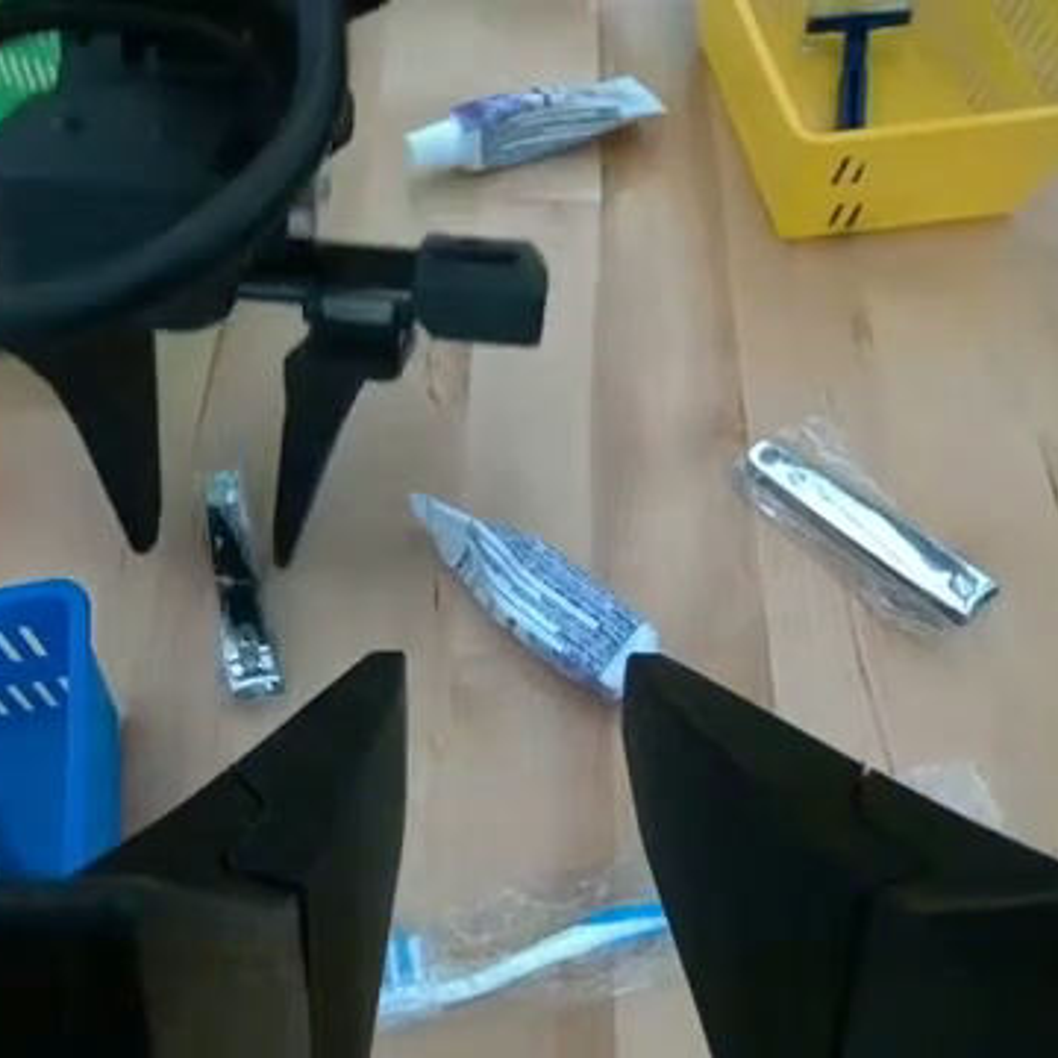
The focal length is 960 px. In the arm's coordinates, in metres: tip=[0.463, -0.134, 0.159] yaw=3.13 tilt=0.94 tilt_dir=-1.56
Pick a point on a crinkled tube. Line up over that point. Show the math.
Crinkled tube: pixel (533, 589)
Where the gripper would land: (497, 954)
Error right in the picture ≈ 0.013 m
Error up in the picture ≈ 0.092 m
Picture right, in the arm's axes = (cos(yaw), sin(yaw)) = (cos(3.13), sin(3.13)) = (-1.000, 0.012)
Picture up, in the arm's axes = (-sin(yaw), cos(yaw)) = (-0.012, -1.000)
Move = error right · picture right + error up · picture up = 0.013 · (-1.000, 0.012) + 0.092 · (-0.012, -1.000) = (-0.014, -0.092) m
Goal = tip + move = (0.463, -0.134) + (-0.014, -0.092) = (0.449, -0.226) m
Length of the move = √((-0.014)² + (-0.092)²) = 0.093 m
Lined up already (within 0.02 m)? 0.093 ≥ 0.02, so no
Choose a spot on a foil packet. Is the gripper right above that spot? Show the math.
Foil packet: pixel (868, 530)
Where the gripper would land: (497, 954)
Error right in the picture ≈ 0.114 m
Error up in the picture ≈ 0.114 m
Picture right, in the arm's axes = (cos(yaw), sin(yaw)) = (cos(3.13), sin(3.13)) = (-1.000, 0.012)
Picture up, in the arm's axes = (-sin(yaw), cos(yaw)) = (-0.012, -1.000)
Move = error right · picture right + error up · picture up = 0.114 · (-1.000, 0.012) + 0.114 · (-0.012, -1.000) = (-0.115, -0.113) m
Goal = tip + move = (0.463, -0.134) + (-0.115, -0.113) = (0.348, -0.247) m
Length of the move = √((-0.115)² + (-0.113)²) = 0.161 m
Lined up (within 0.02 m)? 0.161 ≥ 0.02, so no
